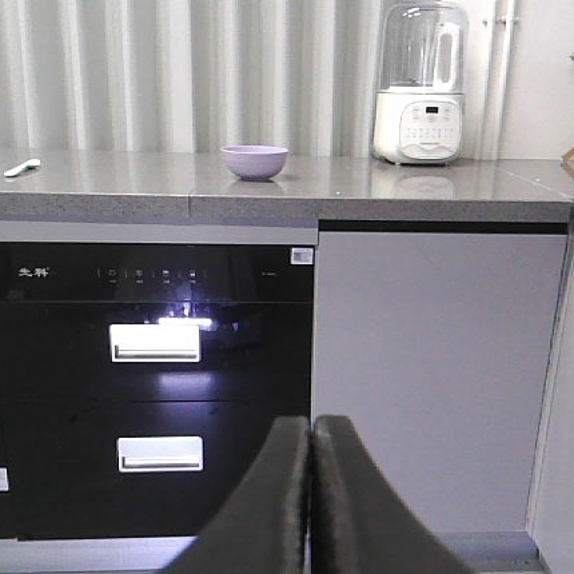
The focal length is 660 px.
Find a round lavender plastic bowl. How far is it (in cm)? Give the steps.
Position in the image: (255, 162)
Opposite edges: (224, 163), (284, 163)
Apparent span = 284 - 224 = 60 px
Real span: about 11.8 cm
Distance from the camera = focal length * real span / apparent span = 660 * 11.8 / 60 = 129.8 cm
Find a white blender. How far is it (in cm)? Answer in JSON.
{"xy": [418, 82], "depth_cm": 162.7}
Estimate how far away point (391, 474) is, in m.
1.382
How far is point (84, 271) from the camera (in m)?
1.199
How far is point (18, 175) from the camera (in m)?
1.295
